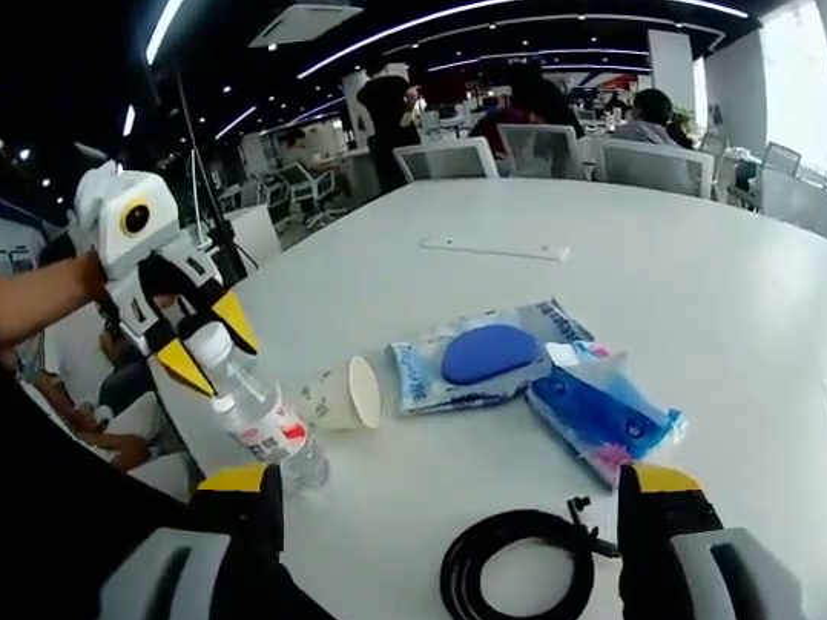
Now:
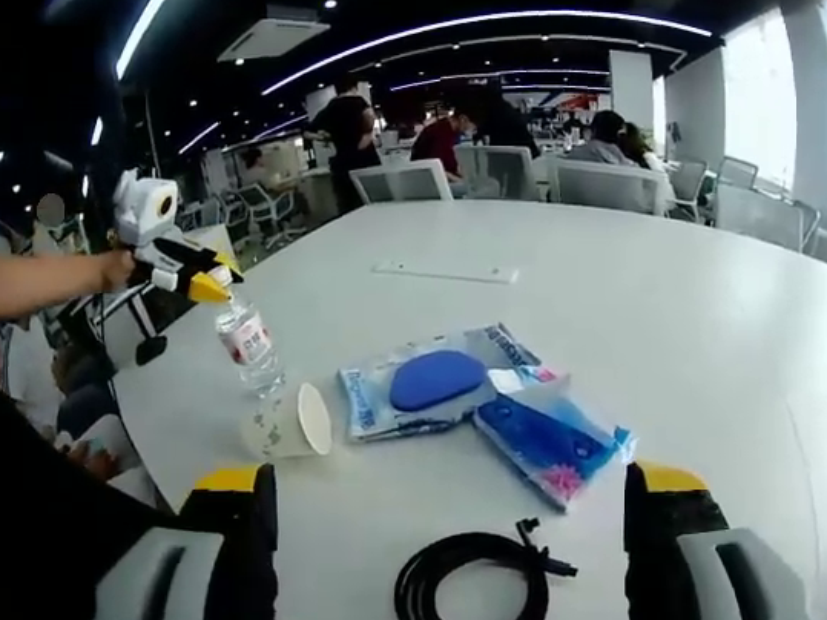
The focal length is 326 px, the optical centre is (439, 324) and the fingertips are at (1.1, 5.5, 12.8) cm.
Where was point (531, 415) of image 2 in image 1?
[586, 390]
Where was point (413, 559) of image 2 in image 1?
[460, 537]
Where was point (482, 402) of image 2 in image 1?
[536, 377]
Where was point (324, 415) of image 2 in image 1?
[374, 387]
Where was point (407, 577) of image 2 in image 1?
[453, 556]
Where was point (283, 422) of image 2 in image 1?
[331, 395]
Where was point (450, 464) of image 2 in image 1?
[502, 439]
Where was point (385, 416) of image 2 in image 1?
[437, 389]
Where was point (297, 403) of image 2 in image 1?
[347, 376]
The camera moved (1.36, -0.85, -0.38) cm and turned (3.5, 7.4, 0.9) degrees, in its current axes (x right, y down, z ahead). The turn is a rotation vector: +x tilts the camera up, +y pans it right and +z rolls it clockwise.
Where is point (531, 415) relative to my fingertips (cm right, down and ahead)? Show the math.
Same point in image 1: (586, 390)
Lens distortion: too large to triangulate
Estimated depth ~ 28.4 cm
Right of the camera ~ 8.4 cm
Down from the camera ~ 8.4 cm
Offset = (right, down, depth) - fingertips = (8.4, 8.4, 28.4) - (1.1, 5.5, 12.8) = (7.3, 2.9, 15.6) cm
Between the fingers? no
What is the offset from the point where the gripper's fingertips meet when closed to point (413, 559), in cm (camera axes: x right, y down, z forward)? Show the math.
Same point in image 1: (460, 537)
Lens distortion: too large to triangulate
Estimated depth ~ 20.6 cm
Right of the camera ~ -2.1 cm
Down from the camera ~ 18.4 cm
Offset = (right, down, depth) - fingertips = (-2.1, 18.4, 20.6) - (1.1, 5.5, 12.8) = (-3.2, 12.9, 7.8) cm
Between the fingers? no
